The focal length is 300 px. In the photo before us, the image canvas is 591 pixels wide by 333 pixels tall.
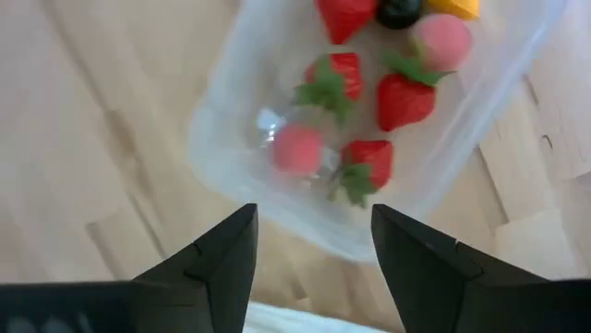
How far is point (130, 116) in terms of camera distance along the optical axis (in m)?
0.204

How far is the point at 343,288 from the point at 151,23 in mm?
220

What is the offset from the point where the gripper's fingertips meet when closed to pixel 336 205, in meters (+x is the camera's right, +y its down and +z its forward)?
(0.018, 0.010, 0.094)

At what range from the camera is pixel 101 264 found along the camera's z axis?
226mm

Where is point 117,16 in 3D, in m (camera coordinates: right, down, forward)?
(-0.114, -0.096, 0.193)

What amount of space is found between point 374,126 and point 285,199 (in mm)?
75

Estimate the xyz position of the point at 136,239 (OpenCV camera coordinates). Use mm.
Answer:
(-116, 55, 220)

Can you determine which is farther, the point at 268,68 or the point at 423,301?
the point at 268,68

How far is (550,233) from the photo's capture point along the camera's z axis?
0.635ft

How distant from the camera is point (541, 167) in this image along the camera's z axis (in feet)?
0.613

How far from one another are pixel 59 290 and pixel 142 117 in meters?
0.191

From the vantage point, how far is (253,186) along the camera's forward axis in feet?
0.673

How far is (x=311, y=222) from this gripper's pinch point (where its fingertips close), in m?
0.099

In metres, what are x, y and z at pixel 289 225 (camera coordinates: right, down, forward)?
(-0.003, 0.042, 0.208)

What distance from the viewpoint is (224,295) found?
0.068 metres

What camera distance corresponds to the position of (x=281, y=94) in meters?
0.192

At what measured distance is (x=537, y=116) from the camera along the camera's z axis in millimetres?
182

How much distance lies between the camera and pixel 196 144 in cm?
20.3

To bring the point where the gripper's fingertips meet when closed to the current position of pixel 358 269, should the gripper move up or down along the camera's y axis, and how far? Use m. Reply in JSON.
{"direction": "down", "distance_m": 0.055}

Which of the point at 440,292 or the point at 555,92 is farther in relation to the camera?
the point at 555,92

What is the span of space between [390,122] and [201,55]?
0.125 metres

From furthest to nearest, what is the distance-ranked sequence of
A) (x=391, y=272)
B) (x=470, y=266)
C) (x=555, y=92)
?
(x=555, y=92), (x=391, y=272), (x=470, y=266)

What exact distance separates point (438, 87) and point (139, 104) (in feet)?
0.635

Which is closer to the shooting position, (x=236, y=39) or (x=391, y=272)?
(x=391, y=272)

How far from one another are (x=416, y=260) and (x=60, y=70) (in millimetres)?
244

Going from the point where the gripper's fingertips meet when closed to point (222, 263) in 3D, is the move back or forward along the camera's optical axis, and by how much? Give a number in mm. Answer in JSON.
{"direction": "back", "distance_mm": 44}

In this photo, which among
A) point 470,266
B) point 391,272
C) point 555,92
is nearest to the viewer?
point 470,266
